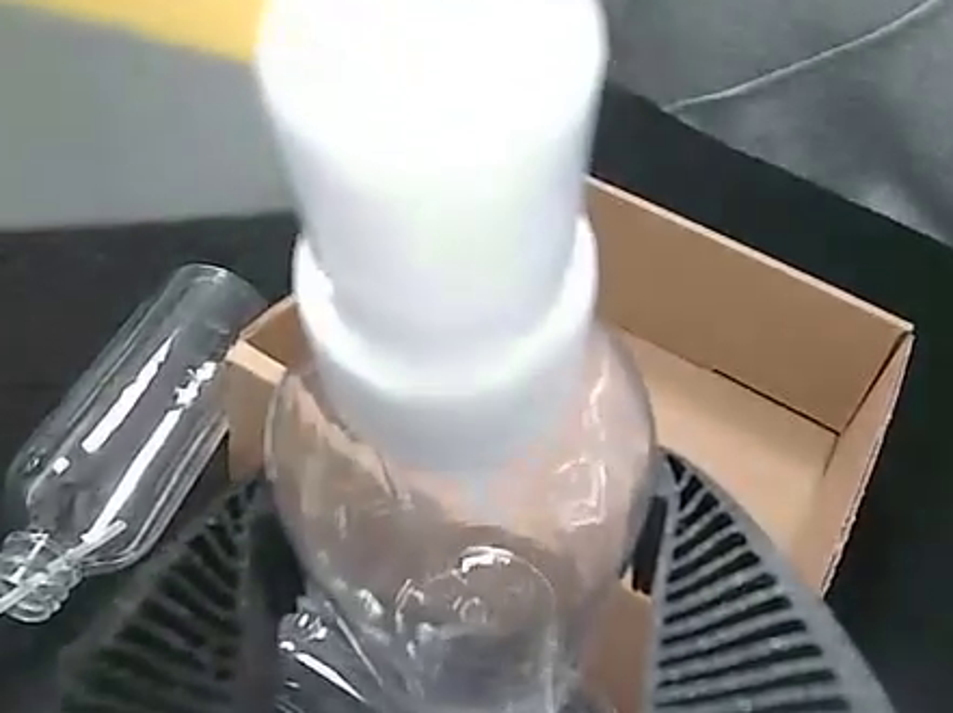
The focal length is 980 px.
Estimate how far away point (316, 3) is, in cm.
6.8
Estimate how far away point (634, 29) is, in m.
0.490
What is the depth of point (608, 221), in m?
0.367
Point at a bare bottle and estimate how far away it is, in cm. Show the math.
Location: (130, 424)
Endpoints: (62, 400), (187, 493)
Span in the image = sqrt((187 - 62)^2 + (493 - 400)^2) = 156 px
Actual span: about 4.1 cm
Depth = focal length * actual span / span in the image = 980 * 4.1 / 156 = 25.8 cm
